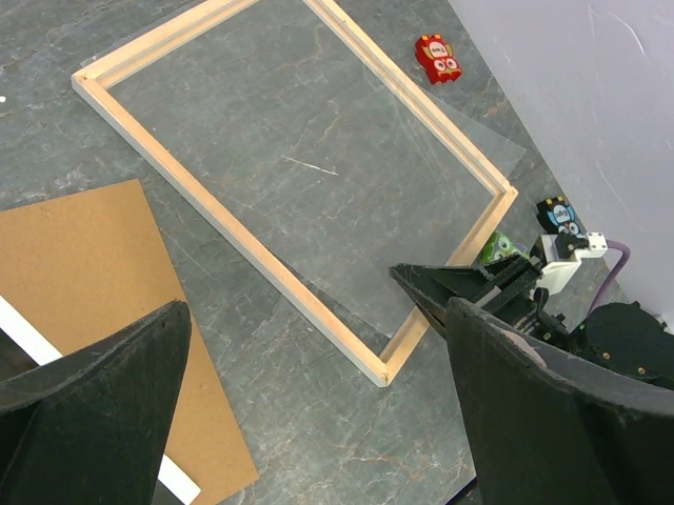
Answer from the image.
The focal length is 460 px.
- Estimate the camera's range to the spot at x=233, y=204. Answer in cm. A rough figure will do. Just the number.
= 47
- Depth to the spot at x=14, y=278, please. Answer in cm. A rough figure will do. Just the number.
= 37
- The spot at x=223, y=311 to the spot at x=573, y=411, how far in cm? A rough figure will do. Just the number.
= 39
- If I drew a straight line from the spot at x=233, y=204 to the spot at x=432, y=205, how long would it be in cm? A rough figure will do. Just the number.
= 25
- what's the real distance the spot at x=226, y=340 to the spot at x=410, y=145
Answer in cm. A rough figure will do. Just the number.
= 34
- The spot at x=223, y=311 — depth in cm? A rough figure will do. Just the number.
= 44
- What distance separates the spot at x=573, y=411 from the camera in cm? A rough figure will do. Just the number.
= 7
